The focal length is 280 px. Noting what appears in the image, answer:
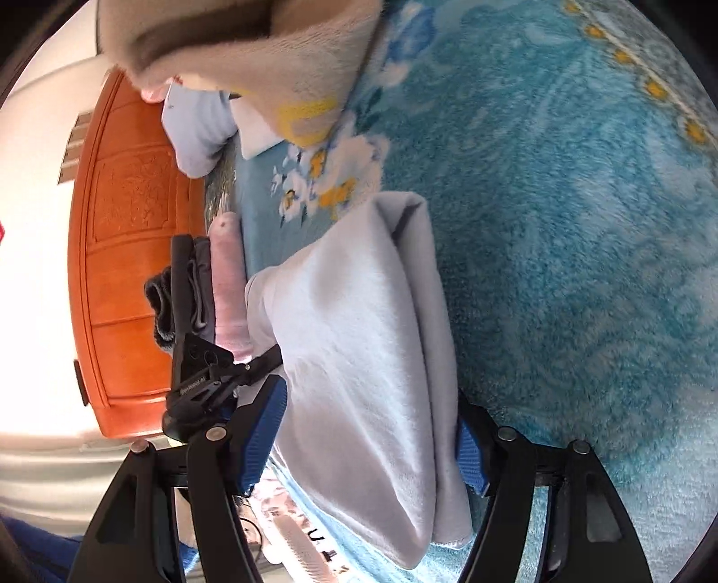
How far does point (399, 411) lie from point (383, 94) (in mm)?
142

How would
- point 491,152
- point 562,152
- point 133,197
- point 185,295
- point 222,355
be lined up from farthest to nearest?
point 133,197 → point 185,295 → point 222,355 → point 491,152 → point 562,152

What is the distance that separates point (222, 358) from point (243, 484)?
0.664 feet

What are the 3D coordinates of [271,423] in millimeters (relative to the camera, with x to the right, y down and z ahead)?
(-32, 43, 93)

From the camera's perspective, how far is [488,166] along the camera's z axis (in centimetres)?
7.7

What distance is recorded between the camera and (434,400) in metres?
0.086

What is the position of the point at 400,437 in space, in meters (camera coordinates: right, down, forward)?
(0.015, 0.045, 0.088)

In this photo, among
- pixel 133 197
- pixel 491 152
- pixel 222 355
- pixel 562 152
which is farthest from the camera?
pixel 133 197

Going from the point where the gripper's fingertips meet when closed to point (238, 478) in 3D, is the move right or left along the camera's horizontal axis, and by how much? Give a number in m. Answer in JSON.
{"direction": "left", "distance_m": 0.033}

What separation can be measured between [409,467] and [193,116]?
1.796ft

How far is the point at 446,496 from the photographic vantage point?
0.086 m

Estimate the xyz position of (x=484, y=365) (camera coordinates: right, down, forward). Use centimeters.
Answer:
(4.8, 2.1, 9.4)

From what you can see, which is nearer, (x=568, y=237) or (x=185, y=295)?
(x=568, y=237)

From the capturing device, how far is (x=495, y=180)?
0.250 feet

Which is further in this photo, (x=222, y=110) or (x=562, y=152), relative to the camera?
(x=222, y=110)

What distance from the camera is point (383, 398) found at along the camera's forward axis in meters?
0.091

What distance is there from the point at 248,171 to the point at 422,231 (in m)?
0.347

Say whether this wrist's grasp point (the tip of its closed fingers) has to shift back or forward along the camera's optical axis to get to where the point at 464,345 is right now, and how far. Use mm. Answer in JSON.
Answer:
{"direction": "back", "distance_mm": 28}

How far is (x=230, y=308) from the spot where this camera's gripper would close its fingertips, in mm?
324

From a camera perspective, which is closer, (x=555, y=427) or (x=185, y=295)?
(x=555, y=427)

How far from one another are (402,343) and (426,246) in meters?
0.031

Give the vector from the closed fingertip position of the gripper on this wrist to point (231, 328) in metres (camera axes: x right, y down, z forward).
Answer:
(-0.190, -0.007, 0.260)

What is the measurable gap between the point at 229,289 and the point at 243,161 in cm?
20.3

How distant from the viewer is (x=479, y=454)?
0.218 ft

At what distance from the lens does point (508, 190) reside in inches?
2.89

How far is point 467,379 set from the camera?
10.2cm

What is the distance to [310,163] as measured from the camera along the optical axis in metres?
0.179
